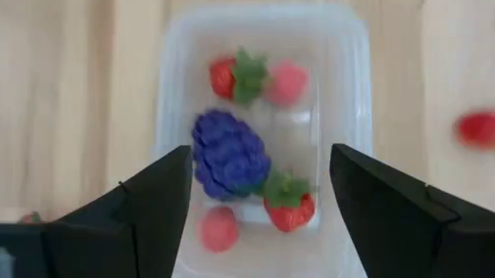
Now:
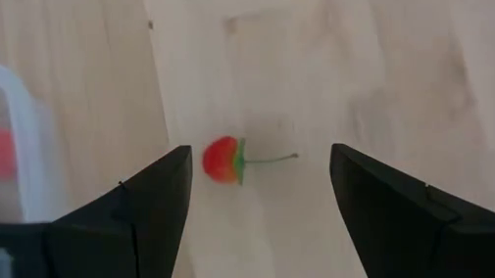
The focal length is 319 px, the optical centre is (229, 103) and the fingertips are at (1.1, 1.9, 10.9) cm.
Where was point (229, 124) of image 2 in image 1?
[486, 102]
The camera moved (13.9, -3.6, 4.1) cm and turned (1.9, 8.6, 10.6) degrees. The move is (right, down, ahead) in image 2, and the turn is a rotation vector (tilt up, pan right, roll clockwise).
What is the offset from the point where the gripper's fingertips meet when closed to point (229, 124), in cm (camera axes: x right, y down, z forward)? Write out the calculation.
Same point in image 1: (486, 102)
Lens distortion: small
With the camera's turn undone = (486, 102) rotated by (-1.9, -8.6, -10.6) degrees = (412, 74)
Parallax in x = 412 - 229 = 183 px
Pixels from centre = 412 - 229 = 183 px
Depth = (focal length * move right - pixels from centre * move ahead) / parallax = (319 * 13.9 - 183 * 4.1) / 183 = (4434.1 - 750.3) / 183 = 3683.8 / 183 = 20.1 cm
Right of the camera = (x - centre x) * depth / focal length = (229 - 229) * 20.1 / 319 = 0.0 cm
Down from the camera = (y - centre y) * depth / focal length = (124 - 103) * 20.1 / 319 = 1.3 cm
Offset = (right, down, depth) - fingertips = (0.0, 1.3, 20.1) - (1.1, 1.9, 10.9) = (-1.1, -0.6, 9.2) cm
Would closing now pinch that exact spot? no
